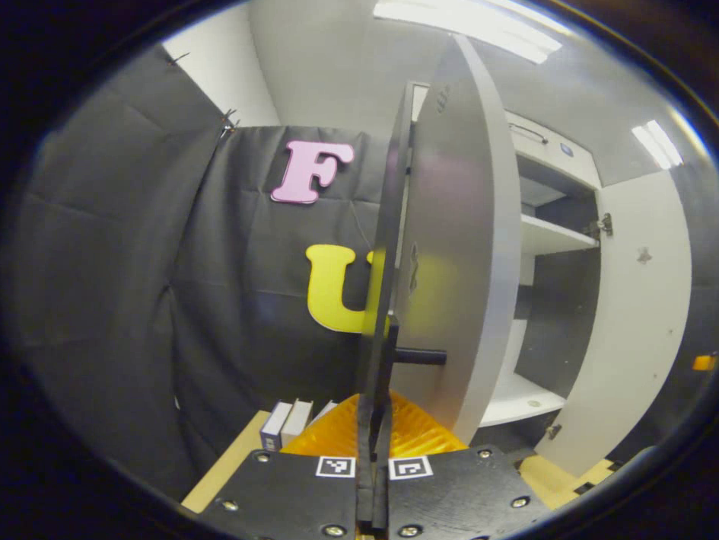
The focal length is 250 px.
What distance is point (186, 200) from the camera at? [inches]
26.7 in.

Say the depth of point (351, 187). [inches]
29.7 in.

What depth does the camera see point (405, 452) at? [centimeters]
6.4 cm.

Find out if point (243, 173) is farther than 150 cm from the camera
No.

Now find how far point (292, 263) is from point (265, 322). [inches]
8.6 in.

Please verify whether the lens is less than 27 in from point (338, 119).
No.

